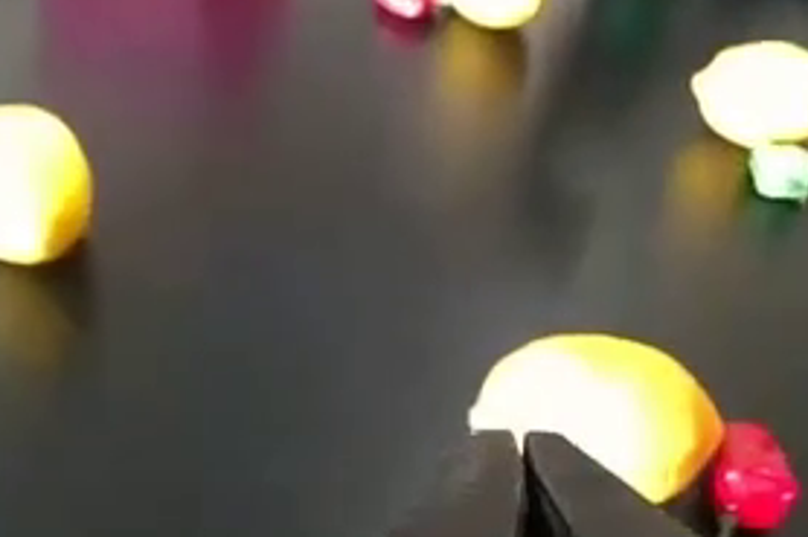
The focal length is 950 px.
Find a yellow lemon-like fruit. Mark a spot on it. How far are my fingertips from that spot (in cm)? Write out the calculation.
Where the fingertips would meet: pixel (529, 479), depth: about 11.0 cm
Yellow lemon-like fruit: pixel (594, 390), depth: about 28.3 cm
Ahead = object depth - fingertip depth = 28.3 - 11.0 = 17.3 cm
Right of the fingertips: about 3.5 cm
Down from the fingertips: about 0.3 cm
Straight-line distance = sqrt(ahead^2 + right^2 + down^2) = sqrt(17.3^2 + 3.5^2 + 0.3^2) = 17.7 cm
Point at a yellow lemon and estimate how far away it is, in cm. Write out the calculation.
Location: (768, 91)
Opposite edges: (761, 42), (772, 140)
Apparent size = sqrt((772 - 761)^2 + (140 - 42)^2) = 99 px
Physical size: about 4.8 cm
Distance from the camera = focal length * physical size / apparent size = 950 * 4.8 / 99 = 46.1 cm
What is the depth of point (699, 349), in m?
0.38
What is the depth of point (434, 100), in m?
0.48
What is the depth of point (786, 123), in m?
0.46
